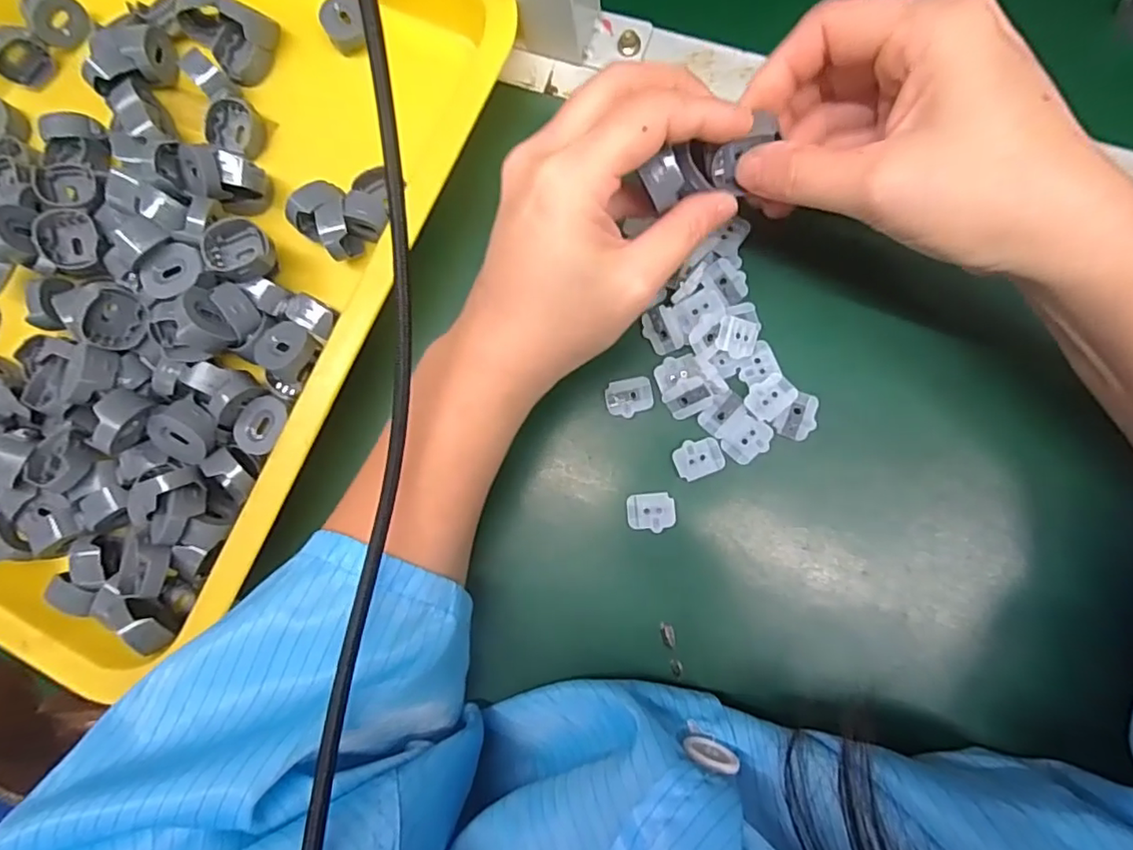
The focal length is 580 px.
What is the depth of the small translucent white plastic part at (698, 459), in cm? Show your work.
Opposite edges: (674, 466), (720, 448)
True size ≈ 2.3 cm
Size in the image = √((720 − 674)² + (466 − 448)²) = 49 px
Depth = focal length × true size ÷ size in the image = 580 × 2.3 ÷ 49 = 27.2 cm
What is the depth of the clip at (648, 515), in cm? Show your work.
Opposite edges: (626, 512), (676, 512)
True size ≈ 2.3 cm
Size in the image = 676 − 626 = 50 px
Depth = focal length × true size ÷ size in the image = 580 × 2.3 ÷ 50 = 26.7 cm
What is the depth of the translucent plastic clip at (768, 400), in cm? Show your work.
Opposite edges: (752, 414), (787, 379)
True size ≈ 2.2 cm
Size in the image = √((787 − 752)² + (414 − 379)²) = 49 px
Depth = focal length × true size ÷ size in the image = 580 × 2.2 ÷ 49 = 26.0 cm
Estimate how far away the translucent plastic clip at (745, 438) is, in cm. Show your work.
Opposite edges: (727, 419), (765, 452)
True size ≈ 2.3 cm
Size in the image = √((765 − 727)² + (452 − 419)²) = 50 px
Depth = focal length × true size ÷ size in the image = 580 × 2.3 ÷ 50 = 26.7 cm
